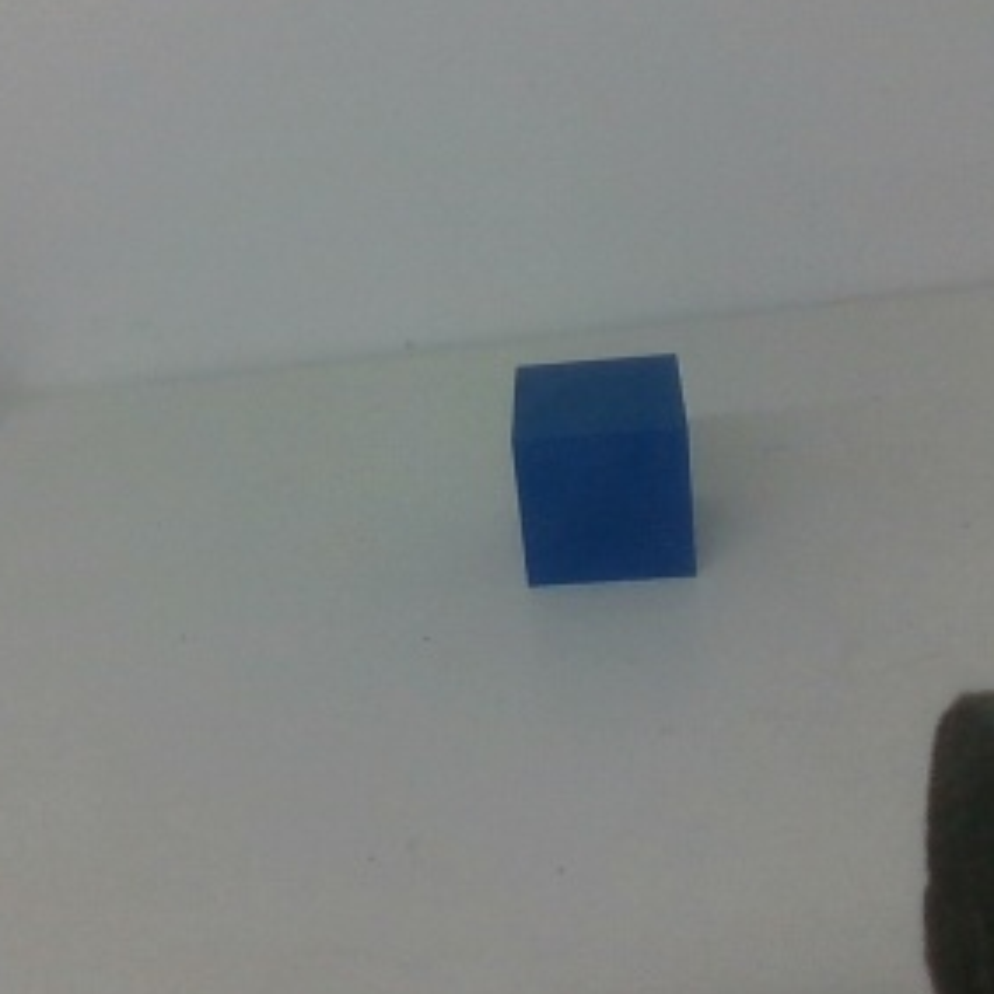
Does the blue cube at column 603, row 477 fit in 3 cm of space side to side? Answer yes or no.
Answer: No
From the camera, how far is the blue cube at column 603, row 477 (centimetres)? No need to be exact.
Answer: Approx. 46 cm
